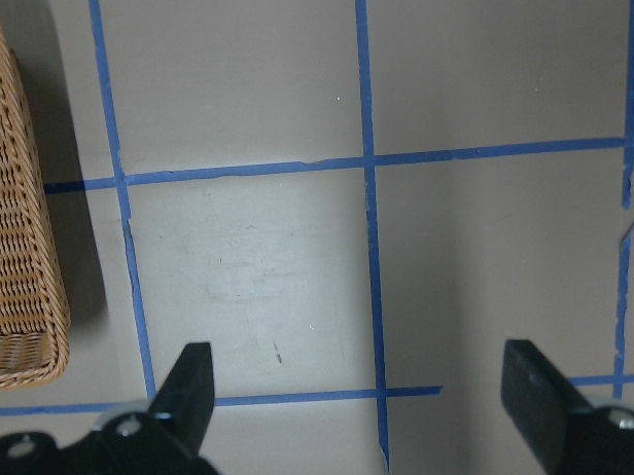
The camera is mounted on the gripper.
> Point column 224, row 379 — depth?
approximately 50.7cm
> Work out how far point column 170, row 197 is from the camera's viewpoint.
approximately 47.2cm
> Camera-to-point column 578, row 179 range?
approximately 45.0cm
